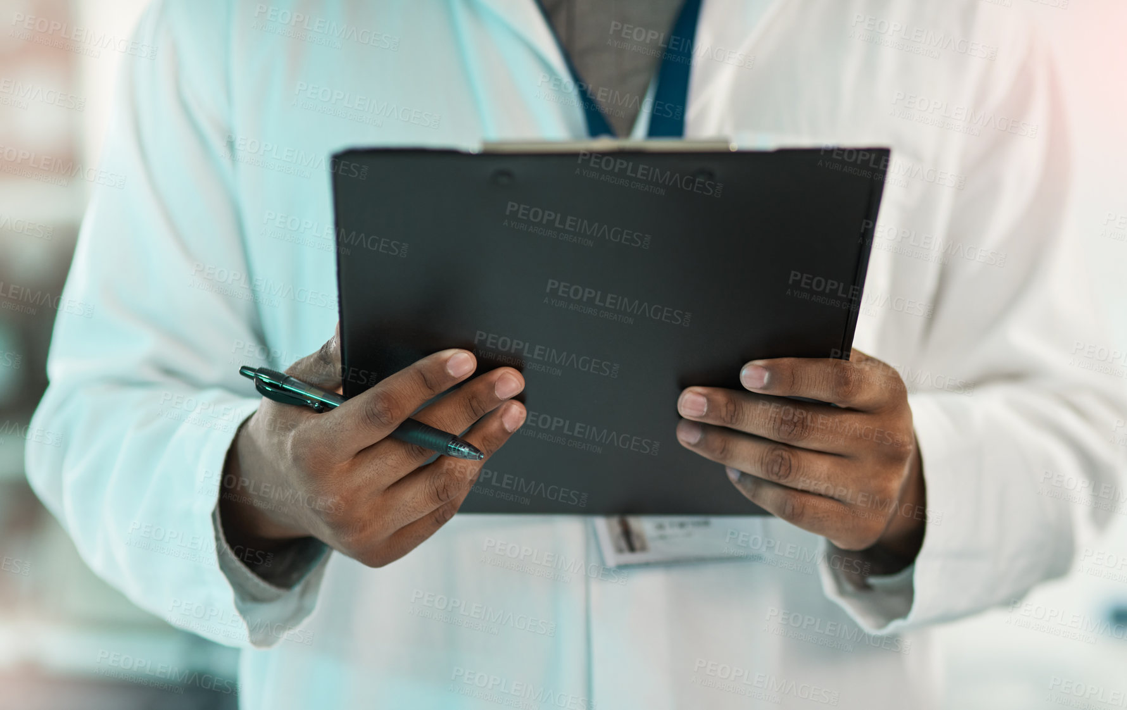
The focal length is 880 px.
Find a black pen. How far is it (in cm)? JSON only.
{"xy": [332, 401], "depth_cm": 38.8}
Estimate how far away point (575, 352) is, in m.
0.39
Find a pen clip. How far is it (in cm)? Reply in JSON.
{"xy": [285, 396], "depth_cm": 39.3}
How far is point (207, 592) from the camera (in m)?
0.47
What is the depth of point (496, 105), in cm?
53.0
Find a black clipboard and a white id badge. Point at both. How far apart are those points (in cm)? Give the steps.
Black clipboard: at (603, 294), depth ≈ 37.4 cm
White id badge: at (670, 538), depth ≈ 50.8 cm
Difference across the image ≈ 13.9 cm
Depth difference = 50.8 − 37.4 = 13.4 cm
Total distance = √(difference across the image² + depth difference²) = √(13.9² + 13.4²) = 19.3 cm
